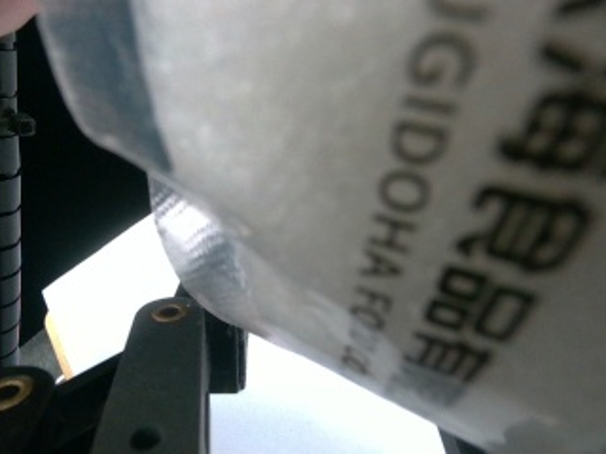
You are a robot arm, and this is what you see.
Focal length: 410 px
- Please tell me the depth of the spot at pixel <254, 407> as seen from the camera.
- The spot at pixel <254, 407> sits about 237 mm away.
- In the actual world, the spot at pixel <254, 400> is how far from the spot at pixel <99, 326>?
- Close to 156 mm.
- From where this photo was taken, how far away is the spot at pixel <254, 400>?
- Somewhere near 241 mm.
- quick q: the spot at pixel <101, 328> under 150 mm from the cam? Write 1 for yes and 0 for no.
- 0
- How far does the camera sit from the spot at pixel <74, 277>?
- Approximately 366 mm.
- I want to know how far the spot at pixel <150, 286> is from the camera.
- 331 mm from the camera.
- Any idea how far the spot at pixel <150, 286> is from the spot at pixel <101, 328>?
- ~49 mm
